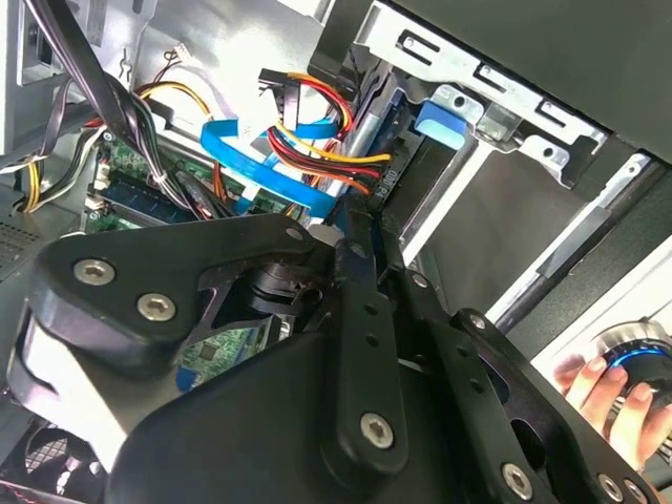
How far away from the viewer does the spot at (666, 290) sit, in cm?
The depth is 36.3 cm.
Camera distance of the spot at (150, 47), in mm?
Close to 274 mm.
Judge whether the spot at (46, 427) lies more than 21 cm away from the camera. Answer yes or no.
yes
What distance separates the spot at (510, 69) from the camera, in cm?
It's roughly 11.4 cm from the lens.
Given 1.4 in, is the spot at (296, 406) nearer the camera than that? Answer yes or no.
no
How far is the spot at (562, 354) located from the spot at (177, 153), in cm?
The distance is about 40.0 cm.
